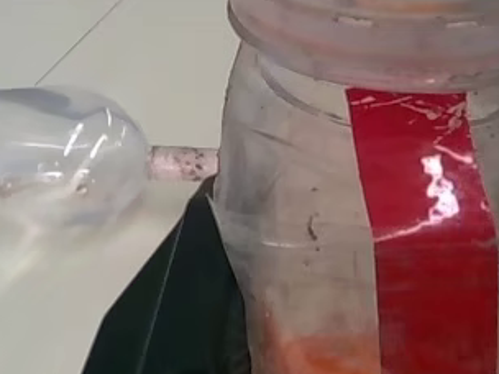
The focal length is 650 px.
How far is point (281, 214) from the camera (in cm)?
6.3
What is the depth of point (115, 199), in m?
0.292
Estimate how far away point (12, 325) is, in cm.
25.9
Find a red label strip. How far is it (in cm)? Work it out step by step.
Position in the image: (419, 176)
Opposite edges: (378, 303), (498, 292)
Size in the image = sqrt((498 - 378)**2 + (303 - 292)**2) = 121 px
True size ~ 1.1 cm
Depth = focal length * true size / size in the image = 650 * 1.1 / 121 = 5.9 cm
